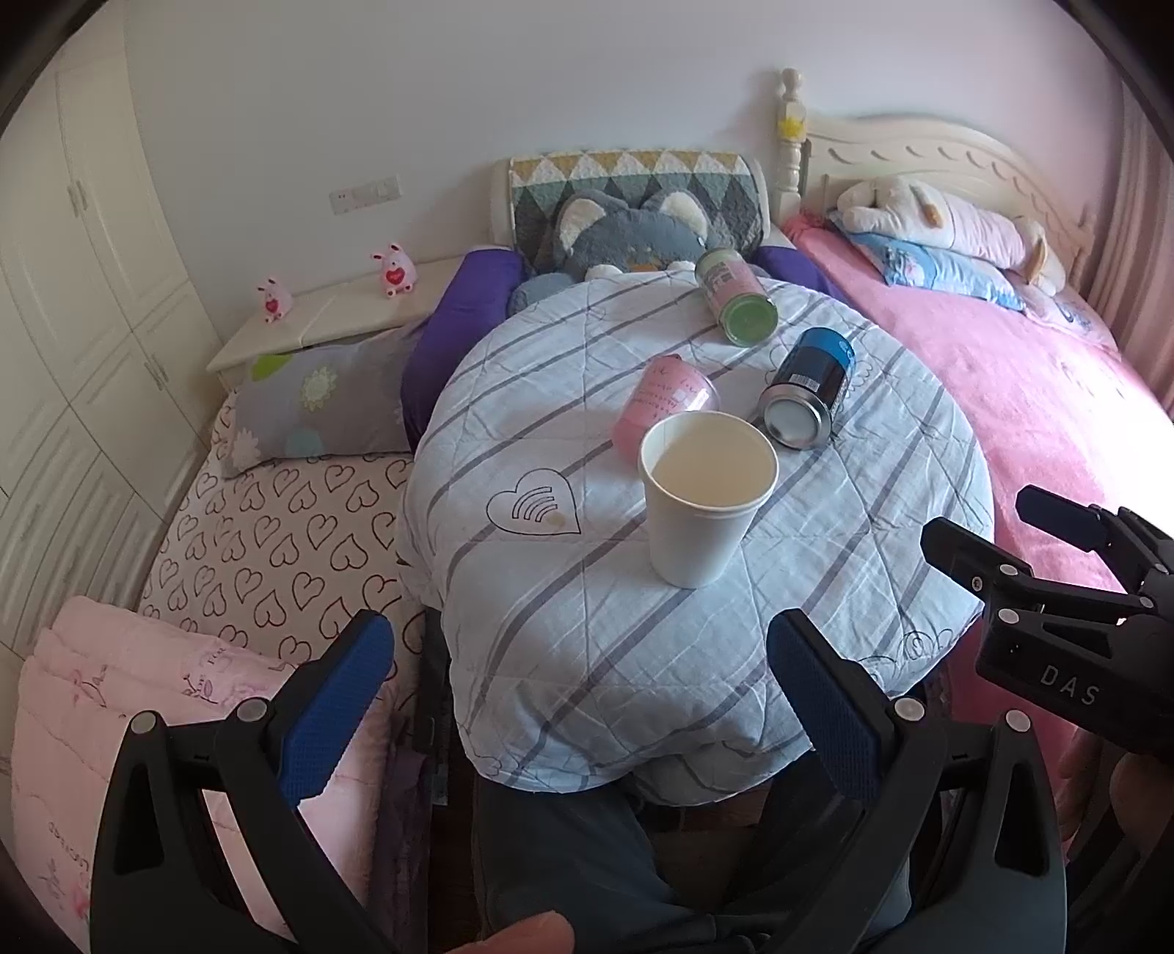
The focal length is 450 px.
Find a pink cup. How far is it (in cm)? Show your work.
Pixel: (665, 396)
Opposite edges: (611, 434), (701, 372)
Span in pixels = √((701 − 611)² + (434 − 372)²) = 109 px
Real span ≈ 7.9 cm
Distance from the camera = focal length × real span / span in pixels = 450 × 7.9 / 109 = 32.6 cm
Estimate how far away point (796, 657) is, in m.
0.092
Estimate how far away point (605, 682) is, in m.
0.247
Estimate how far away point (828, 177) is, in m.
0.965
